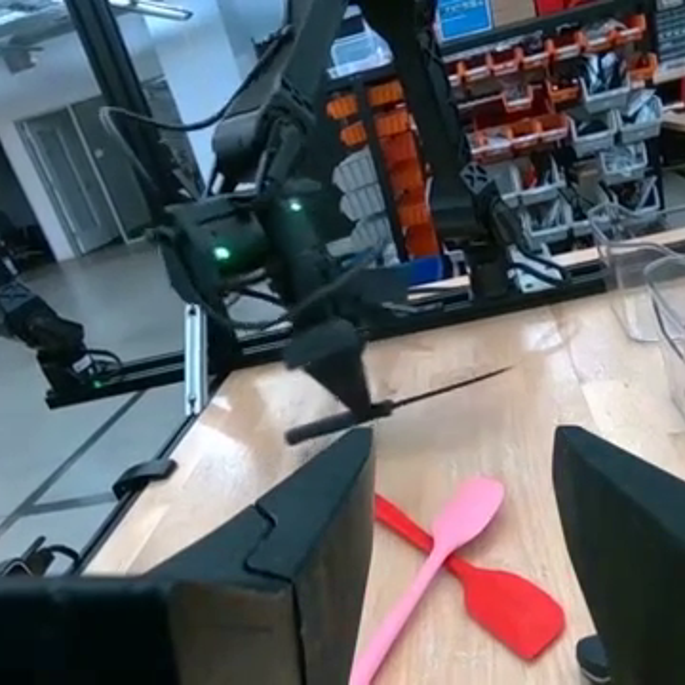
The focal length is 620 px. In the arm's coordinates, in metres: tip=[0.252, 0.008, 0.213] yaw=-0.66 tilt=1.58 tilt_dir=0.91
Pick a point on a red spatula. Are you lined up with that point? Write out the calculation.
Red spatula: at (516, 609)
Going straight down, the gripper lands: below the picture
Error right in the picture ~ -0.003 m
Error up in the picture ~ 0.176 m
Picture right, in the arm's axes = (cos(yaw), sin(yaw)) = (cos(-0.66), sin(-0.66)) = (0.790, -0.613)
Picture up, in the arm's axes = (-sin(yaw), cos(yaw)) = (0.613, 0.790)
Move = error right * picture right + error up * picture up = -0.003 * (0.790, -0.613) + 0.176 * (0.613, 0.790) = (0.106, 0.141) m
Goal = tip + move = (0.252, 0.008) + (0.106, 0.141) = (0.358, 0.149) m
Length of the move = sqrt(0.106**2 + 0.141**2) = 0.176 m
Lined up (within 0.02 m)? 0.176 >= 0.02, so no
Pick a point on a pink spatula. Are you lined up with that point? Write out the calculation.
Pink spatula: at (465, 516)
Going straight down, the gripper lands: below the picture
Error right in the picture ~ -0.021 m
Error up in the picture ~ 0.254 m
Picture right, in the arm's axes = (cos(yaw), sin(yaw)) = (cos(-0.66), sin(-0.66)) = (0.790, -0.613)
Picture up, in the arm's axes = (-sin(yaw), cos(yaw)) = (0.613, 0.790)
Move = error right * picture right + error up * picture up = -0.021 * (0.790, -0.613) + 0.254 * (0.613, 0.790) = (0.139, 0.214) m
Goal = tip + move = (0.252, 0.008) + (0.139, 0.214) = (0.391, 0.222) m
Length of the move = sqrt(0.139**2 + 0.214**2) = 0.255 m
Lined up (within 0.02 m)? 0.255 >= 0.02, so no
